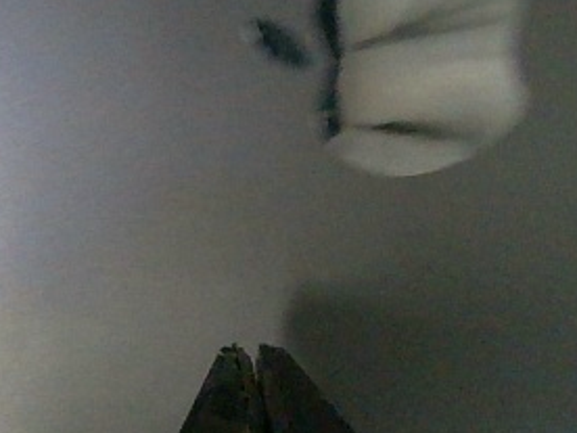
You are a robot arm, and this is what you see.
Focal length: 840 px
Operator: how far between the surface at 523,132 and the lid @ 15,199
Give it in m.
Robot: about 0.073 m
Operator: does the camera sit more than 0.05 m from the lid @ 15,199
Robot: yes
Operator: Tell me how far into the scene the surface at 34,402 sits, measured from the camera. Give it in m.
Robot: about 0.115 m
Operator: Straight-line distance, the surface at 201,275 to the surface at 460,367? Give it in m.
Robot: about 0.041 m
Operator: For this image, determine the depth of the surface at 201,275. Give it in m.
Robot: about 0.116 m
Operator: Depth reading at the surface at 329,63? Give it in m.
Robot: about 0.116 m
Operator: does the camera sit more than 0.25 m from the surface at 523,132
Robot: no
Operator: The surface at 517,40 is less than 0.09 m from camera, true?
Robot: no
